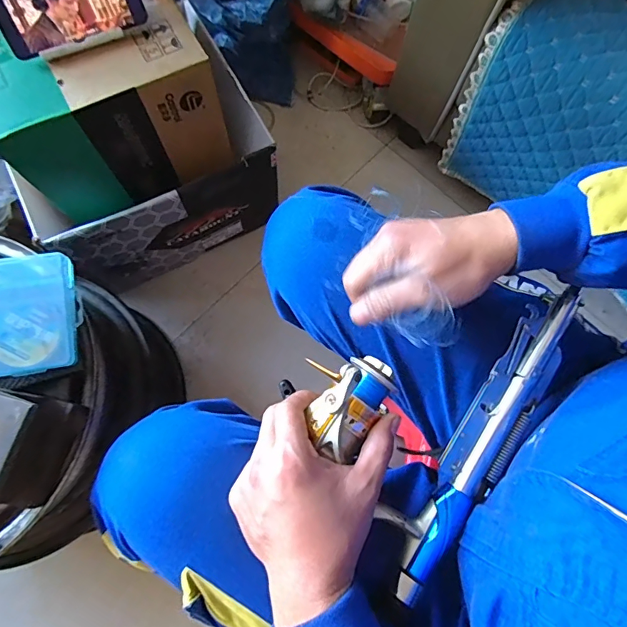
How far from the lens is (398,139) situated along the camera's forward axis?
0.968 meters

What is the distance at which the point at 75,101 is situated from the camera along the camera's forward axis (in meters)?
0.493

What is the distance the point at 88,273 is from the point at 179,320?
0.602 ft

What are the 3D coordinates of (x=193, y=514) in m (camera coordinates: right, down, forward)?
(-0.086, 0.142, 0.323)

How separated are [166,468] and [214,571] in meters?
0.079

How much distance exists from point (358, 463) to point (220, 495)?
106 millimetres

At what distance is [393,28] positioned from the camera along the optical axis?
796 millimetres

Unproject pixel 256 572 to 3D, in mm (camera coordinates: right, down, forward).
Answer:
(-41, 181, 323)

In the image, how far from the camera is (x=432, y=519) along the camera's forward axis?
1.087 ft

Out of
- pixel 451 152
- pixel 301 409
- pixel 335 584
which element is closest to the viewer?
pixel 335 584

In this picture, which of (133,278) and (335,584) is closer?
(335,584)

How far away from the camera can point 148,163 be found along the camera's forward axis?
0.621 m

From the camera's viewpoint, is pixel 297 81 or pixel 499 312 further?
pixel 297 81

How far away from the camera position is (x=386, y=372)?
1.120 feet

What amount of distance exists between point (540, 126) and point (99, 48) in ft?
2.005

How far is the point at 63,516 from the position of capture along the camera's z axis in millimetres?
563

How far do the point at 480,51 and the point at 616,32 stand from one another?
0.552ft

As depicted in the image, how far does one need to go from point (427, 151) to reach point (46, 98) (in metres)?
0.739

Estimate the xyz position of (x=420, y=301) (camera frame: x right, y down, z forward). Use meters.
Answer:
(0.075, -0.009, 0.307)

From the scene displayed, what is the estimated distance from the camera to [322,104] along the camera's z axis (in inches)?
38.49

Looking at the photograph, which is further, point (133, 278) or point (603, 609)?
point (133, 278)

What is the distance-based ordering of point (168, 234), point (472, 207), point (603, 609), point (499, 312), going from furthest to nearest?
1. point (472, 207)
2. point (168, 234)
3. point (499, 312)
4. point (603, 609)

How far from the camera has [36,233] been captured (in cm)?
60.0
